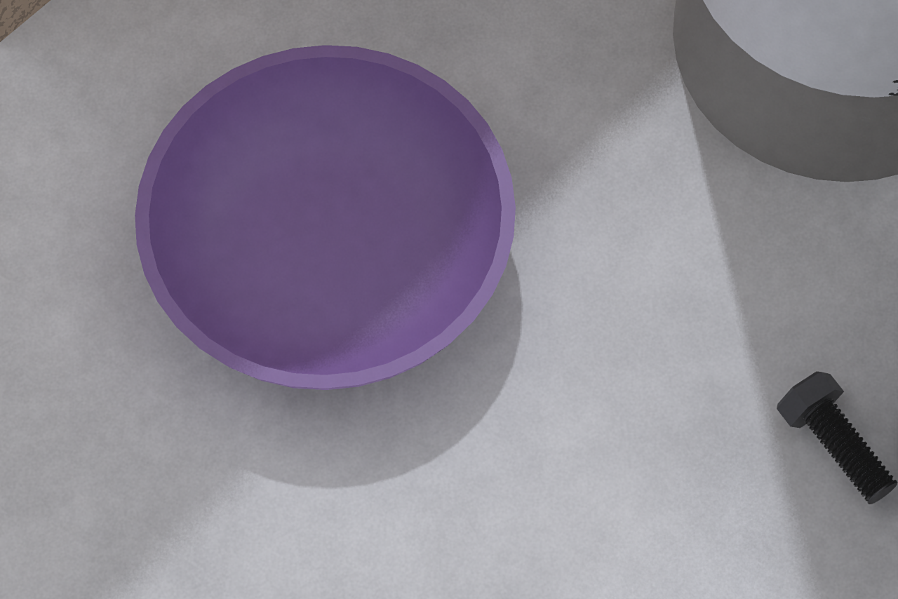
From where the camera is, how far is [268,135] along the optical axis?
53.7 cm

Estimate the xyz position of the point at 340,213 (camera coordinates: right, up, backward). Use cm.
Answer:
(-2.4, 1.9, -53.3)

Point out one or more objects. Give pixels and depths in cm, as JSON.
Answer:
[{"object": "bowl", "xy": [325, 217], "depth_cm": 53.2}]

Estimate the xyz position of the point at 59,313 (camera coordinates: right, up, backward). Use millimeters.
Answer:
(-86, -3, -528)

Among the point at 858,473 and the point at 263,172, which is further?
the point at 263,172

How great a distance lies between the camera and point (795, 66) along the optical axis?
0.499 metres

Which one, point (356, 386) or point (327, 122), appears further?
point (327, 122)

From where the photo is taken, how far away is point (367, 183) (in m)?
0.535

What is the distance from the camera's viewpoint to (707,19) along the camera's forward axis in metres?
0.515

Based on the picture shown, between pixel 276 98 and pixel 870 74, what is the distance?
0.132m

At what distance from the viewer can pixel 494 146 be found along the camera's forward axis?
52.1 centimetres

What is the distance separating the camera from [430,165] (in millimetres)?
534

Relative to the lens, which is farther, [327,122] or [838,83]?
[327,122]

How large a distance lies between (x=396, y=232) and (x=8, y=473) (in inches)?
3.92

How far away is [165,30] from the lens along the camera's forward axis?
556 millimetres

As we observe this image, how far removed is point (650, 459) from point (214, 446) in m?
0.094

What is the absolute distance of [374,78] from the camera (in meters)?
0.533

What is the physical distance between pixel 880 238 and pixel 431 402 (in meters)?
0.107
